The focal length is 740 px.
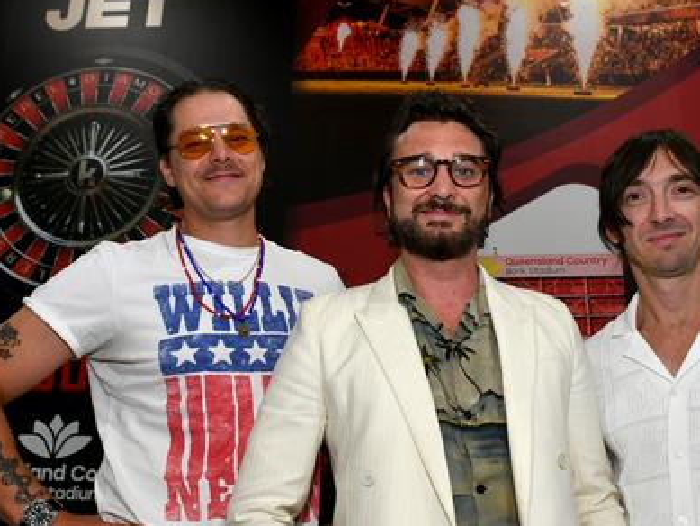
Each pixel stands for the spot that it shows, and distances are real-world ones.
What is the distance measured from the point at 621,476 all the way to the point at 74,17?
334 cm

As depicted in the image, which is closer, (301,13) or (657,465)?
(657,465)

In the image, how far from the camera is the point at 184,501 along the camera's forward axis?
1624 mm

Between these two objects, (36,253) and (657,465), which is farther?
(36,253)

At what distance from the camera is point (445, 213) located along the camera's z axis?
59.6 inches

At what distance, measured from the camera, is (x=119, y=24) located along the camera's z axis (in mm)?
3729

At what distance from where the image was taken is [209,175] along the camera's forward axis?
1906 millimetres

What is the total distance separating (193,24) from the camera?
365 centimetres

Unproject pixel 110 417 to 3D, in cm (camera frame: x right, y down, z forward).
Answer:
(-56, 37, 182)

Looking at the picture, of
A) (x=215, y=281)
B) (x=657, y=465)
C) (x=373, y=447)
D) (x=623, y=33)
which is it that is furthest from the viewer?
(x=623, y=33)

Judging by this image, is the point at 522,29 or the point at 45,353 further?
the point at 522,29

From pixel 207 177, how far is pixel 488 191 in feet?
2.38

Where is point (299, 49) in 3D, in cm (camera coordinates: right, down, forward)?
(-22, -98, 348)

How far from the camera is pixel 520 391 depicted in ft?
4.47

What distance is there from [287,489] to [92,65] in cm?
290

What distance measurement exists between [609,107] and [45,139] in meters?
2.54

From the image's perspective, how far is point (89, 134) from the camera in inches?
140

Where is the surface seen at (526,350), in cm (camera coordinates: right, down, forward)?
(35, 17, 142)

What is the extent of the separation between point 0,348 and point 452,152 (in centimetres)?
111

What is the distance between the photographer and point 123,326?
5.83ft

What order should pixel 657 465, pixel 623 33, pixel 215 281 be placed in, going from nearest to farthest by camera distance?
1. pixel 657 465
2. pixel 215 281
3. pixel 623 33

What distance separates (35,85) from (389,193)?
2.62 m

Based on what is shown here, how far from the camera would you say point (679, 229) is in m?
1.75
